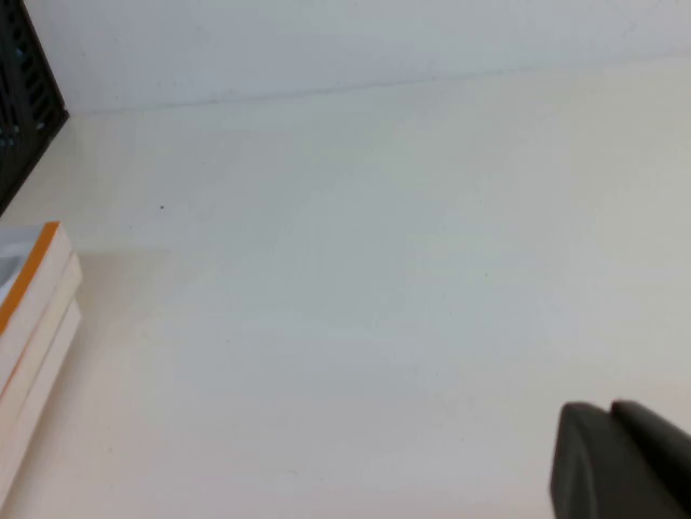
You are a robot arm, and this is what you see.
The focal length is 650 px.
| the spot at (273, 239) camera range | 0.432 metres |
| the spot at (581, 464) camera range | 0.101 metres |
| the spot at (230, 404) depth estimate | 0.330 metres |
